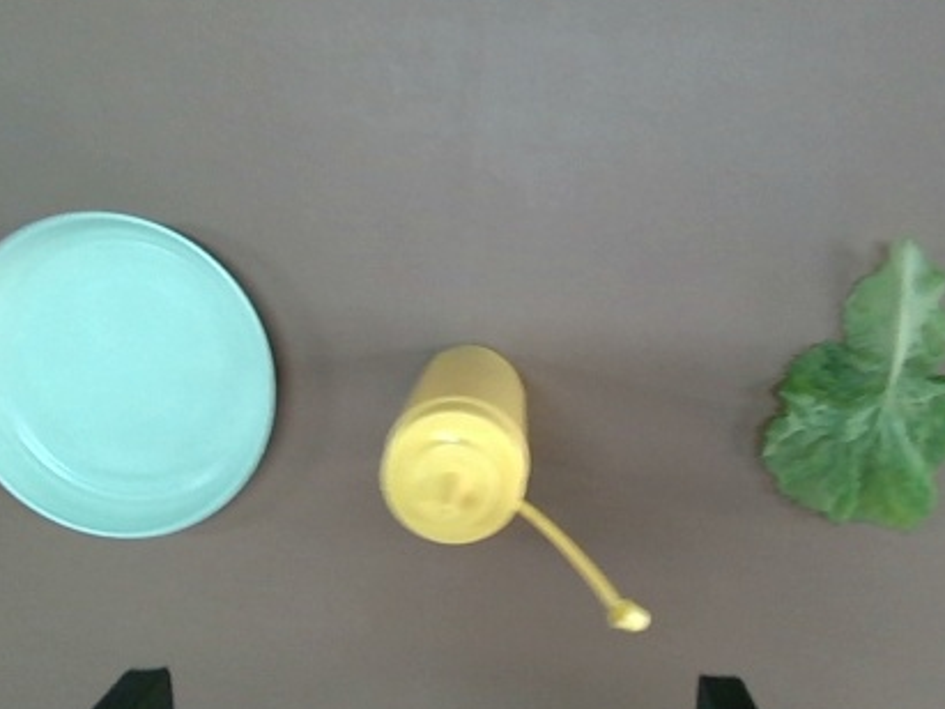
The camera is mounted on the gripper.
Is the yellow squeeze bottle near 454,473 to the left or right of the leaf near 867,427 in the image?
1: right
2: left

2

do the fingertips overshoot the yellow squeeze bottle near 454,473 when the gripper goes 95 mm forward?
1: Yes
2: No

2

